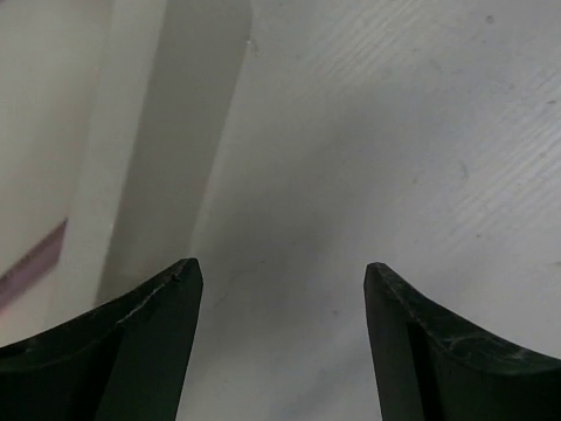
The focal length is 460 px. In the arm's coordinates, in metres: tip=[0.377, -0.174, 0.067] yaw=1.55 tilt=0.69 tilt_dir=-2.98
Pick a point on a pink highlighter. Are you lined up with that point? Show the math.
Pink highlighter: at (42, 257)
Spot straight below the gripper: (303, 235)
Offset right in the image ≈ -0.126 m
Offset up in the image ≈ -0.015 m
Image right, in the arm's axes = (cos(yaw), sin(yaw)) = (cos(1.55), sin(1.55)) = (0.021, 1.000)
Image up, in the arm's axes = (-sin(yaw), cos(yaw)) = (-1.000, 0.021)
Move = offset right · image right + offset up · image up = -0.126 · (0.021, 1.000) + (-0.015) · (-1.000, 0.021) = (0.012, -0.126) m
Target = tip + move = (0.377, -0.174) + (0.012, -0.126) = (0.389, -0.300) m
Length of the move = √(0.012² + (-0.126)²) = 0.127 m
Lined up (within 0.02 m)? 0.127 ≥ 0.02, so no
